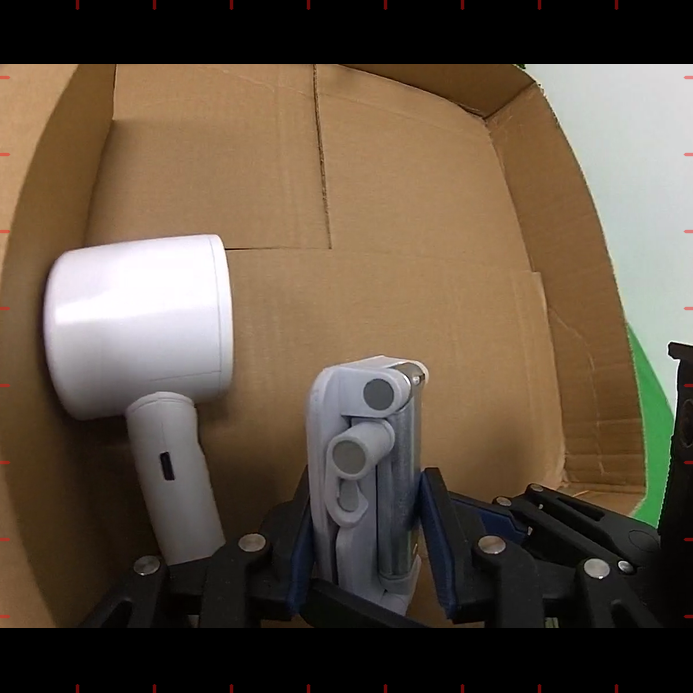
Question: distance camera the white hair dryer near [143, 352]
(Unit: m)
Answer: 0.095

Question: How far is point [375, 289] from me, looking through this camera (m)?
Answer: 0.196

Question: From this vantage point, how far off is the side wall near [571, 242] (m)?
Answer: 0.239

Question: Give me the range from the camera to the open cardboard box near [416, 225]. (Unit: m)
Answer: 0.220

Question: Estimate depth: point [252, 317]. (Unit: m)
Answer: 0.164

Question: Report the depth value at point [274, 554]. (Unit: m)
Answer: 0.076

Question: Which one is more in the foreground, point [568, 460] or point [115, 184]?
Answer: point [115, 184]

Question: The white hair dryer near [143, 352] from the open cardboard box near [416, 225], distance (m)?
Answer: 0.182

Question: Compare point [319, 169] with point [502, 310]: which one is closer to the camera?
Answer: point [319, 169]

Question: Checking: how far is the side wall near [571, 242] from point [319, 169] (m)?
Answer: 0.202

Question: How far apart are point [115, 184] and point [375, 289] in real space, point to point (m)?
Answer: 0.157

